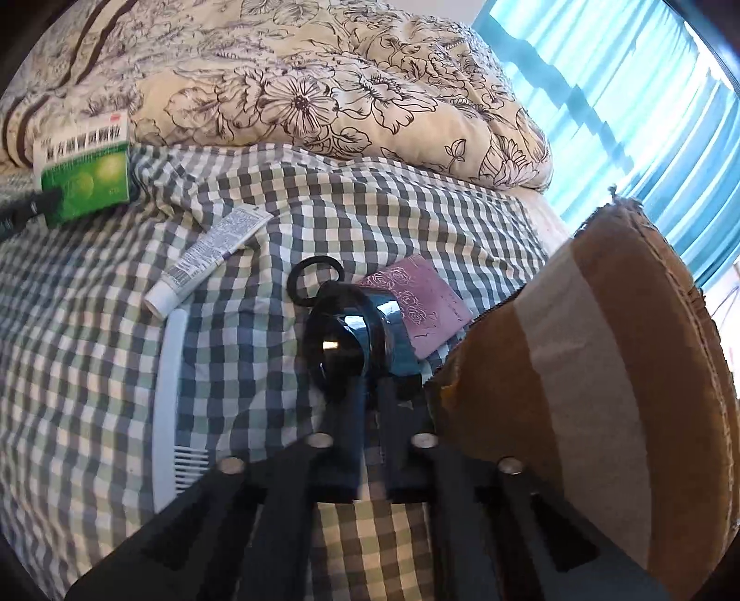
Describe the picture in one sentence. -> A black gripper reaches for a shiny dark object on a checked bed sheet, with a comb, a white tube, a green and white box, a pink packet and a cardboard box around it.
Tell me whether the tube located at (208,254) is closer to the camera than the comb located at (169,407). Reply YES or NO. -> NO
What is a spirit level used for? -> It is used to check whether a surface is perfectly horizontal or vertical.
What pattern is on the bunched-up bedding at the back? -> Dark floral outlines
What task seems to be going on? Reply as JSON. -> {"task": "gripping a shiny dark object on a bed"}
